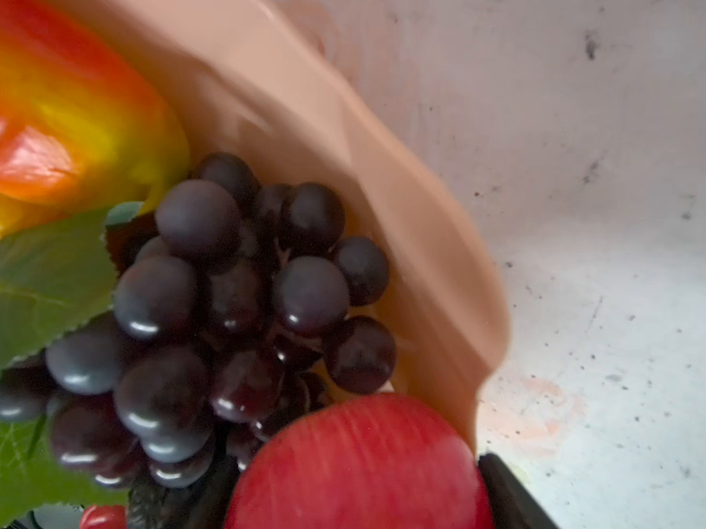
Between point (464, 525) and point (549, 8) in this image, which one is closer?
point (464, 525)

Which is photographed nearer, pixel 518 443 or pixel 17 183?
pixel 17 183

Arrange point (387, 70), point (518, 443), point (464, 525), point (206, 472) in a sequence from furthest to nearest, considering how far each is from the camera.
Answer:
point (518, 443) → point (387, 70) → point (206, 472) → point (464, 525)

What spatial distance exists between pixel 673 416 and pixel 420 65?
14.1 cm

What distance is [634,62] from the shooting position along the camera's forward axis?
0.092 metres

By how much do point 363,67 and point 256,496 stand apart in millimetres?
112

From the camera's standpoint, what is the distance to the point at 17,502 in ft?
0.355

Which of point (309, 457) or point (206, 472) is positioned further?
point (206, 472)

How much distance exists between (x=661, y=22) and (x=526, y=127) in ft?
0.114

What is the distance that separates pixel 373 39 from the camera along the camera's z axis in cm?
11.2

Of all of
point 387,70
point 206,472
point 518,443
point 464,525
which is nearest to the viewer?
point 464,525

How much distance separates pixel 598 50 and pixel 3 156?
14.4 centimetres

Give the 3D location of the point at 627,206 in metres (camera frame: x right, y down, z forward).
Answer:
(0.080, -0.016, 0.105)

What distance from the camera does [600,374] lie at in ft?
0.424

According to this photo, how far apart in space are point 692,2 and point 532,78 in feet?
0.113

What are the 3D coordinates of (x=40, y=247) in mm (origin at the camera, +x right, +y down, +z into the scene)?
(-76, -4, 90)

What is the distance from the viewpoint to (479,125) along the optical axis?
111mm

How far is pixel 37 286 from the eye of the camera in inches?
3.30

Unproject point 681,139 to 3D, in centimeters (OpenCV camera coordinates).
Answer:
(8.6, -3.1, 9.4)

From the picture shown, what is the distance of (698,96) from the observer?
0.090m

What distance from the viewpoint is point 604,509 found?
154mm

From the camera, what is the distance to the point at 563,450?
0.489 feet

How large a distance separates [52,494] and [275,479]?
0.093m
